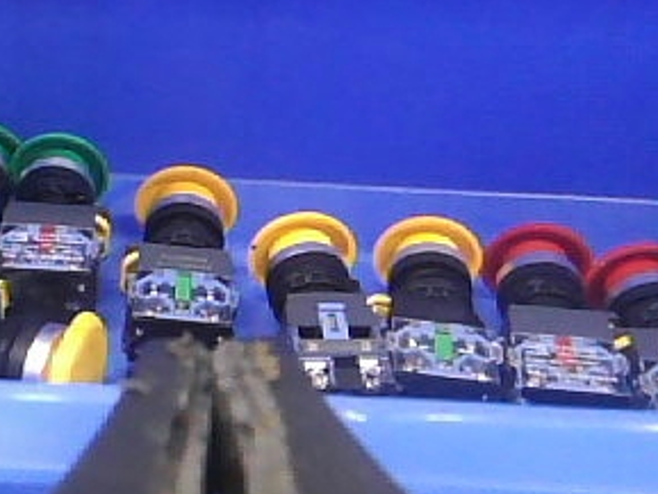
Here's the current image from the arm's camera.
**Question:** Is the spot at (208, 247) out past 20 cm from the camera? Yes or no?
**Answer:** Yes.

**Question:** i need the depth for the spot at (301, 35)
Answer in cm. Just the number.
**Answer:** 43.1

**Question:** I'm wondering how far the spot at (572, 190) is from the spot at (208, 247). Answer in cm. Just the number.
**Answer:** 17.3

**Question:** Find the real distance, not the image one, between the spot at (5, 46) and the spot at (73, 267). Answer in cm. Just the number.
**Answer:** 10.9

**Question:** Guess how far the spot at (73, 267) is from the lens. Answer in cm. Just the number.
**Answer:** 36.6

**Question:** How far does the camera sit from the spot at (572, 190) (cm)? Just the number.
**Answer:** 48.4

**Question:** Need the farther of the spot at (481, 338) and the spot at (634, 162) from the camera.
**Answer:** spot at (634, 162)

